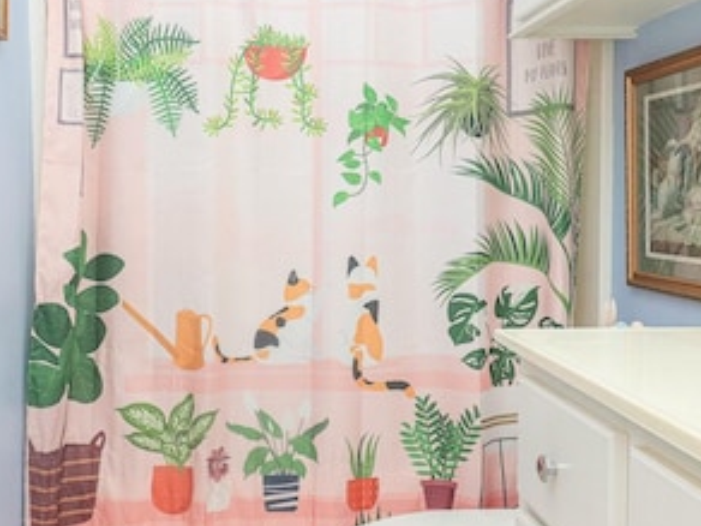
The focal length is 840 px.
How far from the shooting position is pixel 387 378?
2.03 m

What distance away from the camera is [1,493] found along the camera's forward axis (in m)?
1.73

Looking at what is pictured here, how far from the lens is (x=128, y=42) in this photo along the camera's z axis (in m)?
1.92

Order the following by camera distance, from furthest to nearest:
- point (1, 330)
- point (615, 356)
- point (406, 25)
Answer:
point (406, 25) → point (1, 330) → point (615, 356)

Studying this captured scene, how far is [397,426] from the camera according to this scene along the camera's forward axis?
2.04 metres

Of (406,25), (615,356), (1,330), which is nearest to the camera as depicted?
(615,356)

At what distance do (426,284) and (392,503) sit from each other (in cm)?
54

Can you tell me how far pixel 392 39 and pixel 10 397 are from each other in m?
1.20

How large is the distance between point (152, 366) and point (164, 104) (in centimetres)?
62

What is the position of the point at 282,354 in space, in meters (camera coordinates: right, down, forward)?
(-0.17, 0.22, 2.00)

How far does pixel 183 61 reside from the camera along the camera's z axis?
1.94 m

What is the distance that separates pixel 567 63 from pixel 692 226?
0.53 metres

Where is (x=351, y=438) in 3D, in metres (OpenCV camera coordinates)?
(0.00, 0.42, 2.03)

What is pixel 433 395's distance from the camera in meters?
2.04

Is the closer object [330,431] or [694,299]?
[694,299]

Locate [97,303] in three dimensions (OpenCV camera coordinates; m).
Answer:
(-0.60, 0.10, 1.94)

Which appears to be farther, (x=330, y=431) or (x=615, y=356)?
(x=330, y=431)

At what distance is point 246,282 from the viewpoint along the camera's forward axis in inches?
78.1

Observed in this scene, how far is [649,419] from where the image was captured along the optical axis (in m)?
0.84

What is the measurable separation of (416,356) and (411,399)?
0.35 feet

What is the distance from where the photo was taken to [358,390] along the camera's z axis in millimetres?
2026

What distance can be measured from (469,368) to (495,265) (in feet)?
0.84
